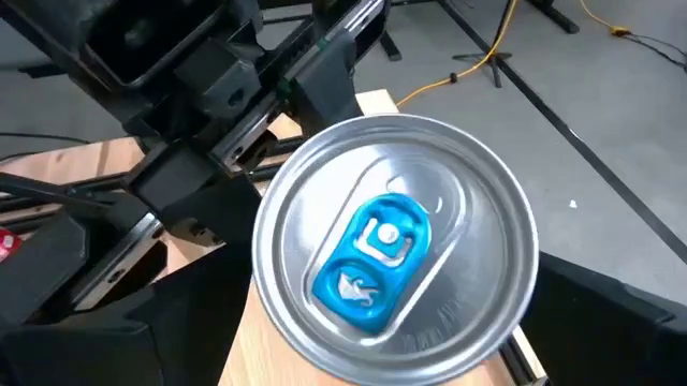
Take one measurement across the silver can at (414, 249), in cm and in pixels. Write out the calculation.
Real span ≈ 5.1 cm
Edge pixels: (253, 249), (537, 249)
Span in the image = 537 − 253 = 284 px
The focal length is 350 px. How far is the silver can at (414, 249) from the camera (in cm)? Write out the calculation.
Distance from the camera = focal length × real span ÷ span in the image = 350 × 5.1 ÷ 284 = 6.3 cm
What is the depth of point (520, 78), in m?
2.157
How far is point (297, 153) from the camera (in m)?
0.070
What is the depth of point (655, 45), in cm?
236.0
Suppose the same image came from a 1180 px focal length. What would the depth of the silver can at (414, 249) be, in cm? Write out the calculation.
Distance from the camera = focal length × real span ÷ span in the image = 1180 × 5.1 ÷ 284 = 21.2 cm
